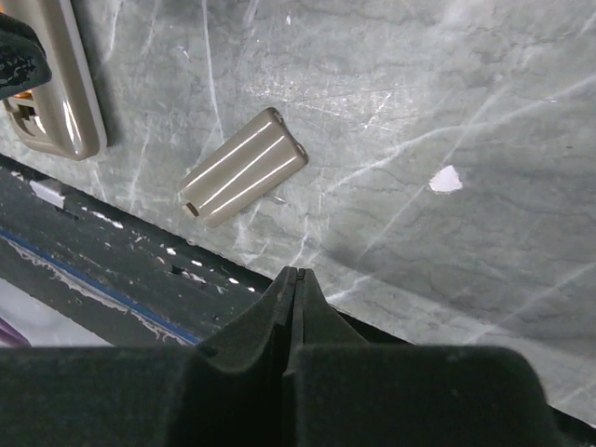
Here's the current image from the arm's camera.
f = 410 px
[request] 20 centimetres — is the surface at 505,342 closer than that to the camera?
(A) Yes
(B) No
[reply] (A) Yes
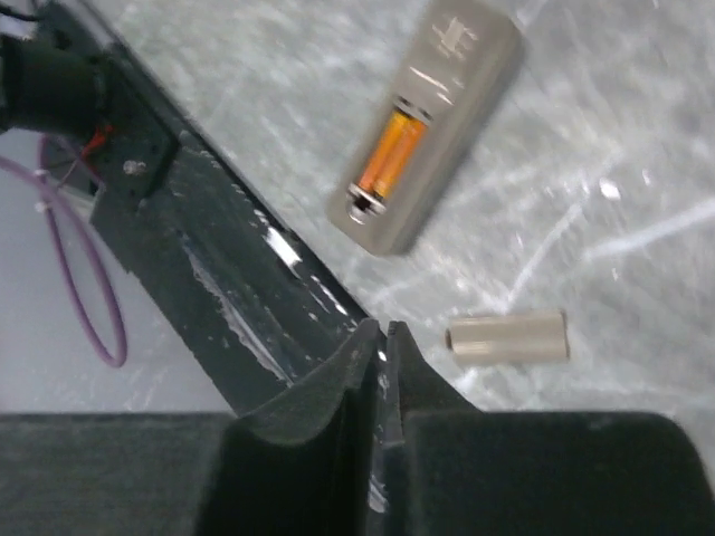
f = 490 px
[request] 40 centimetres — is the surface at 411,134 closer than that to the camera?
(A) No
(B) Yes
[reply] (B) Yes
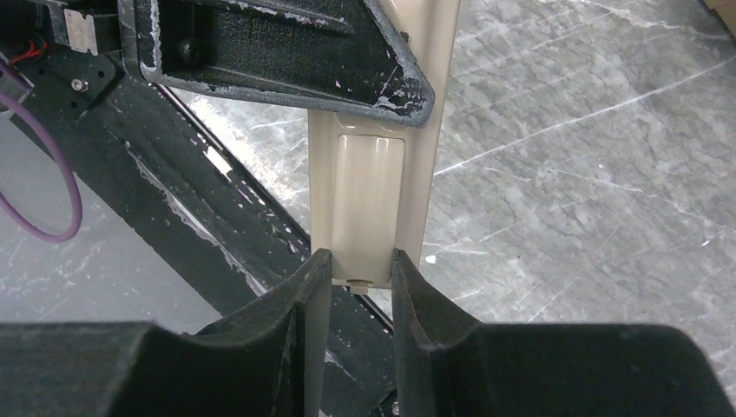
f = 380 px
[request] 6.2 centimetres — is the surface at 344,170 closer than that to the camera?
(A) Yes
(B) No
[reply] (B) No
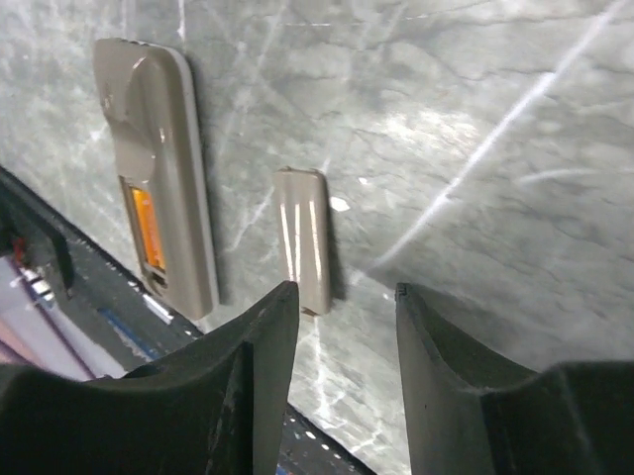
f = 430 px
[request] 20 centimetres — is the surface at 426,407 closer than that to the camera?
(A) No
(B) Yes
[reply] (B) Yes
